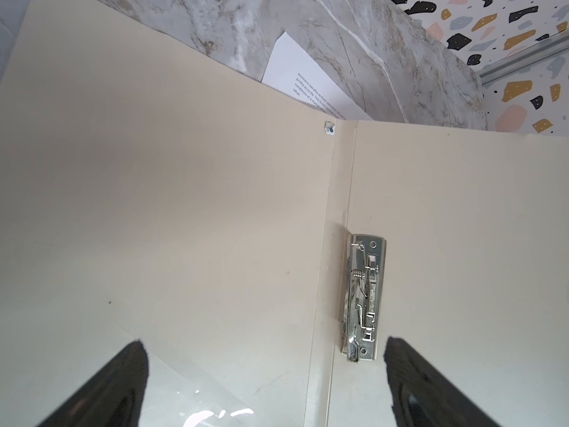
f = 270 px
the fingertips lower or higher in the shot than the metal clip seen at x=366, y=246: Lower
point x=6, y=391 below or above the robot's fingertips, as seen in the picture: Below
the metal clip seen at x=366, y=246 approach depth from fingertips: 132 millimetres
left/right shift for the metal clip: Right by 90 millimetres
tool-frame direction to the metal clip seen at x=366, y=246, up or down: Down
